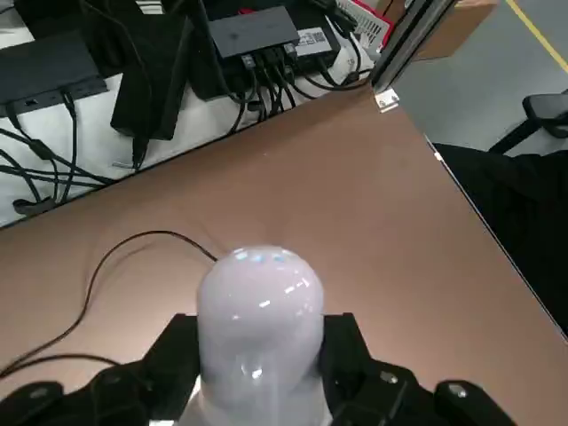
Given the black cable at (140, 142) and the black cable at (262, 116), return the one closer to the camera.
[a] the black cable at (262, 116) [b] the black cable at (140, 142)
[b] the black cable at (140, 142)
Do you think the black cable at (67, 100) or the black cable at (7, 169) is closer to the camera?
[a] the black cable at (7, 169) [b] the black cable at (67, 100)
[a] the black cable at (7, 169)
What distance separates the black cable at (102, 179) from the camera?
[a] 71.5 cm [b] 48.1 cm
[b] 48.1 cm
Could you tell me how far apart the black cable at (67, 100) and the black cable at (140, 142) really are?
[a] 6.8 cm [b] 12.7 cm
[b] 12.7 cm
